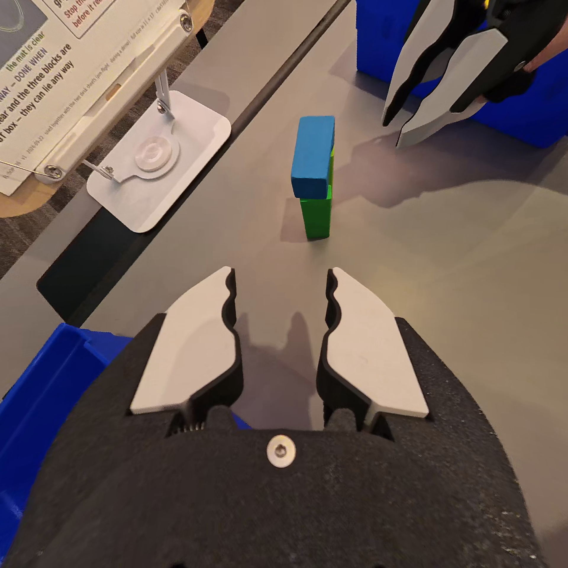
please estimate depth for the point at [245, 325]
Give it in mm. 300 millimetres, roughly.
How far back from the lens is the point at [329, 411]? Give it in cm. Around 26.2 centimetres.
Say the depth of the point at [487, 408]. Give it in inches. I'd say 9.4 inches.
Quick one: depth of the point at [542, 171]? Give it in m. 0.275 metres from the camera.
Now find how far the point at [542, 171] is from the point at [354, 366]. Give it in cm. My estimate is 37.6 centimetres.
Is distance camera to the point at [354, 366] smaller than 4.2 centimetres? No
